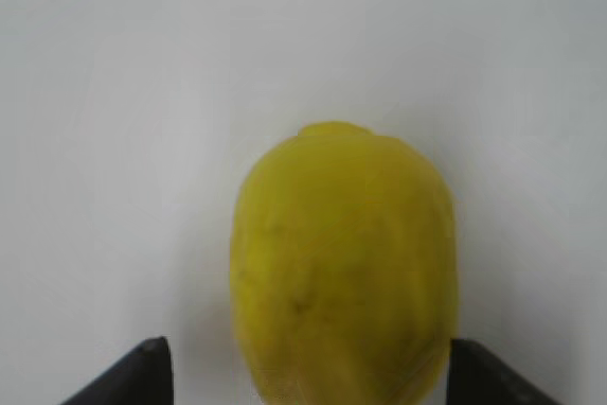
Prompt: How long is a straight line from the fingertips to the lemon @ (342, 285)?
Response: 3.1 cm

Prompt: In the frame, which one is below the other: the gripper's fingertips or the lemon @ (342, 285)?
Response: the gripper's fingertips

